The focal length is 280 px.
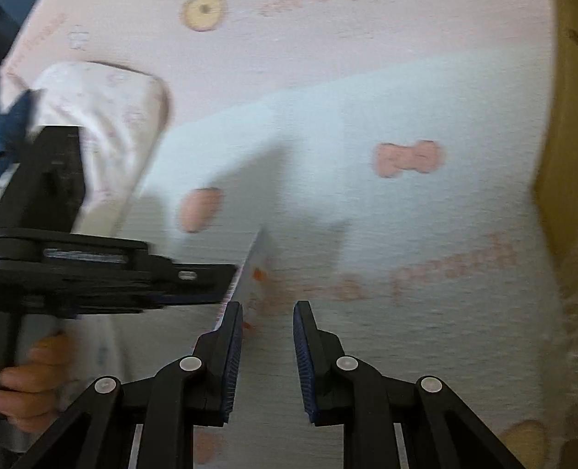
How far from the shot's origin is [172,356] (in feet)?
0.66

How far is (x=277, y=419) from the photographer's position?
0.519ft

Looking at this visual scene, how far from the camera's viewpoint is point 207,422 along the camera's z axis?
6.2 centimetres

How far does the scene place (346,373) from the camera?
2.91 inches

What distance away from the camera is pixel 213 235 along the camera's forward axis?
0.835 feet

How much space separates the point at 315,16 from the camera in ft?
0.89

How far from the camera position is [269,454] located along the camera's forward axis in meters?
0.15

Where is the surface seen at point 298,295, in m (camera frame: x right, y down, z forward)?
(0.007, 0.043, 0.198)

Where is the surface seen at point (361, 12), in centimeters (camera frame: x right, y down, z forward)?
(9.5, -26.5, 25.5)

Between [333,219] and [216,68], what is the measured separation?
0.30 m

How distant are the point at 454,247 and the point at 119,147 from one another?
0.42 m

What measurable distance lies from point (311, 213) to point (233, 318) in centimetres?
13.6

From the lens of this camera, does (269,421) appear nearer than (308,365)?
No

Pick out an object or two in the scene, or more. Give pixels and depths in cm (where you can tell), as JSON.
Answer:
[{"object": "card", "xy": [254, 274]}, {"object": "folded pink cloth", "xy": [102, 118], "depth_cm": 33.6}]

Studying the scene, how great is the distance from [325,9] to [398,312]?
33.6cm

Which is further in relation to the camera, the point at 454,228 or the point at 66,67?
the point at 66,67

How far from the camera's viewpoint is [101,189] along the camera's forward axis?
318mm

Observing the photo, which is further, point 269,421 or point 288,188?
point 288,188
